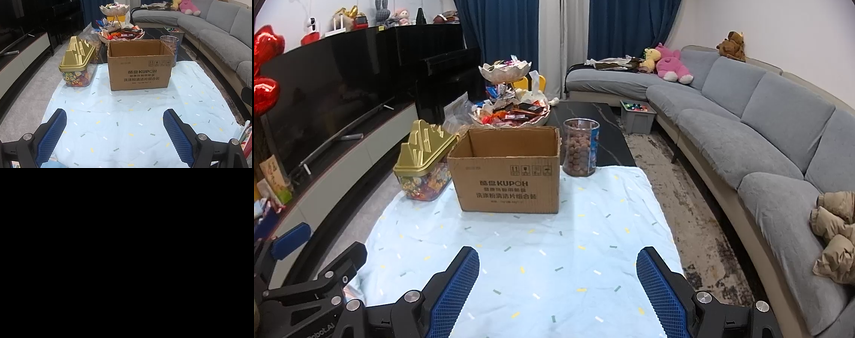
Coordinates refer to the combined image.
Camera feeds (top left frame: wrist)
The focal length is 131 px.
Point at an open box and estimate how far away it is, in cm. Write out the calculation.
Pixel: (138, 65)
Edges: (107, 66), (173, 62)
Size in the image = sqrt((173 - 107)**2 + (66 - 62)**2) = 66 px
Actual size ~ 23.4 cm
Depth = focal length * actual size / size in the image = 131 * 23.4 / 66 = 46.4 cm
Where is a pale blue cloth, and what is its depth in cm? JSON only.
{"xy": [116, 121], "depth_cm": 39.6}
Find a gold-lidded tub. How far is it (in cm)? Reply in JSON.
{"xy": [78, 65], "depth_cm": 49.5}
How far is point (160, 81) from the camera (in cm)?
48.4
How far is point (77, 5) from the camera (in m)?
2.415
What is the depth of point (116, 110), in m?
0.433
